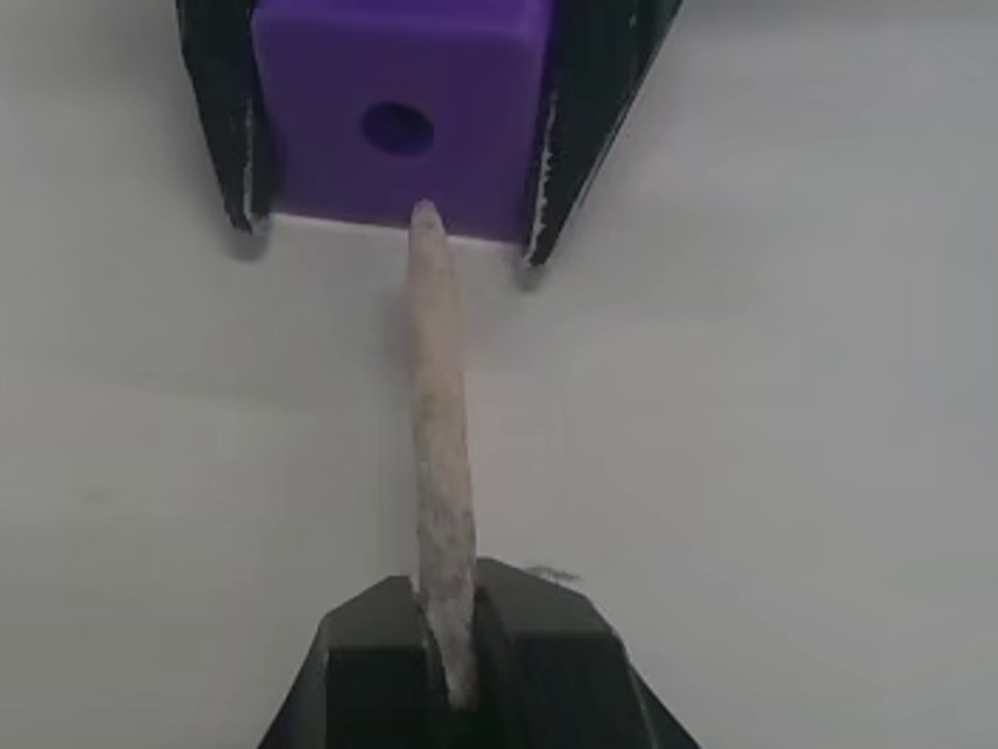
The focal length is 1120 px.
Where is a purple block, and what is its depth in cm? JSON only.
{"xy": [404, 12], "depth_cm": 10.8}
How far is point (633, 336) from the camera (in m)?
0.118
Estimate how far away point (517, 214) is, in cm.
12.4
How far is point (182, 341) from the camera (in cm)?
12.2
